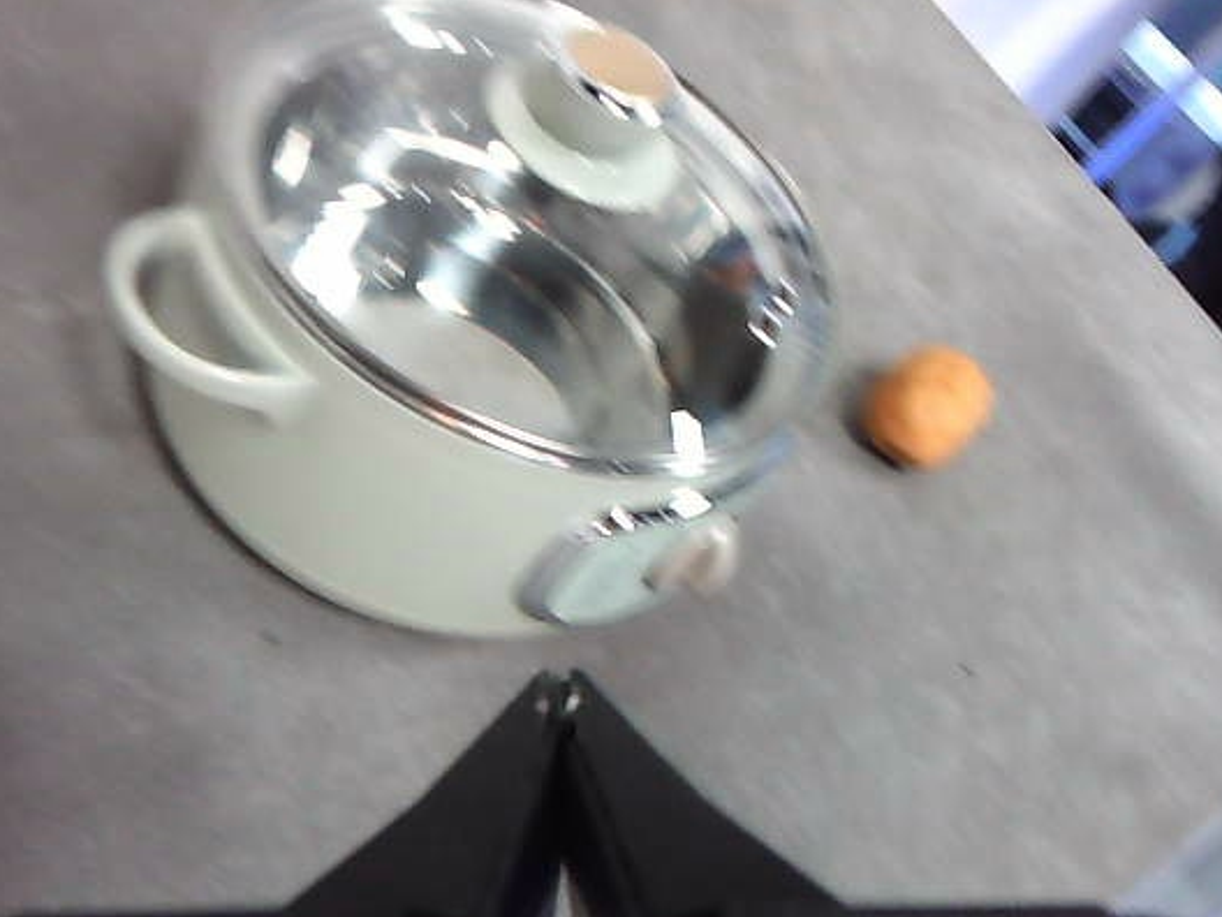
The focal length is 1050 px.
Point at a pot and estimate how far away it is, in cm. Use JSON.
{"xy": [473, 313], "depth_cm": 51.0}
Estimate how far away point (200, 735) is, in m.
0.367
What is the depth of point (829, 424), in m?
0.608
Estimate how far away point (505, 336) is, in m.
0.513
